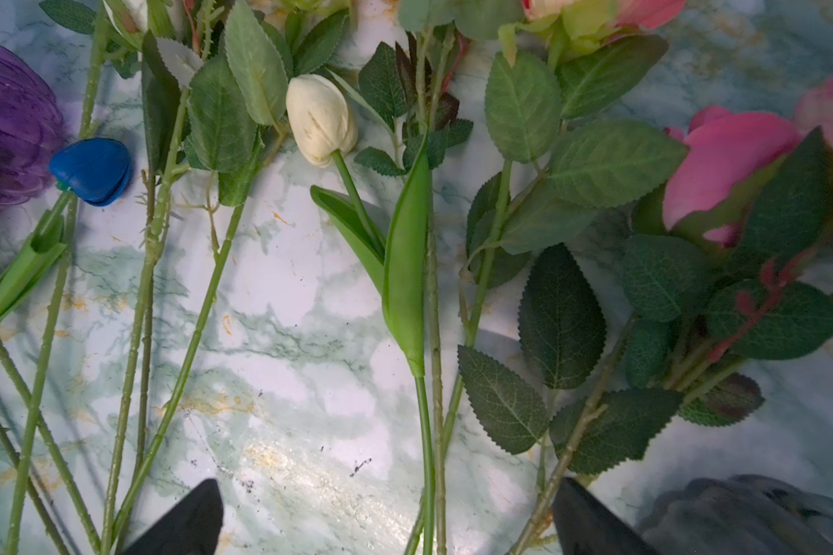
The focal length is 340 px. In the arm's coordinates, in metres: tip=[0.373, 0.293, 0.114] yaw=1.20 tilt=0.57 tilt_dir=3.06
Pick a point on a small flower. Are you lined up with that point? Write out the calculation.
Small flower: pixel (319, 114)
Spot straight below the gripper: (412, 415)
Error right in the picture ~ -0.045 m
Error up in the picture ~ 0.149 m
Picture right, in the arm's axes = (cos(yaw), sin(yaw)) = (cos(1.20), sin(1.20)) = (0.362, 0.932)
Picture up, in the arm's axes = (-sin(yaw), cos(yaw)) = (-0.932, 0.362)
Move = error right * picture right + error up * picture up = -0.045 * (0.362, 0.932) + 0.149 * (-0.932, 0.362) = (-0.155, 0.012) m
Goal = tip + move = (0.373, 0.293) + (-0.155, 0.012) = (0.218, 0.305) m
Length of the move = sqrt((-0.155)**2 + 0.012**2) = 0.155 m
Lined up (within 0.02 m)? 0.155 >= 0.02, so no
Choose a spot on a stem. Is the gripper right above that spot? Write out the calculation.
Stem: pixel (593, 409)
Spot straight below the gripper: (412, 415)
Error right in the picture ~ 0.085 m
Error up in the picture ~ 0.010 m
Picture right, in the arm's axes = (cos(yaw), sin(yaw)) = (cos(1.20), sin(1.20)) = (0.362, 0.932)
Picture up, in the arm's axes = (-sin(yaw), cos(yaw)) = (-0.932, 0.362)
Move = error right * picture right + error up * picture up = 0.085 * (0.362, 0.932) + 0.010 * (-0.932, 0.362) = (0.021, 0.083) m
Goal = tip + move = (0.373, 0.293) + (0.021, 0.083) = (0.394, 0.376) m
Length of the move = sqrt(0.021**2 + 0.083**2) = 0.086 m
Lined up (within 0.02 m)? 0.086 >= 0.02, so no
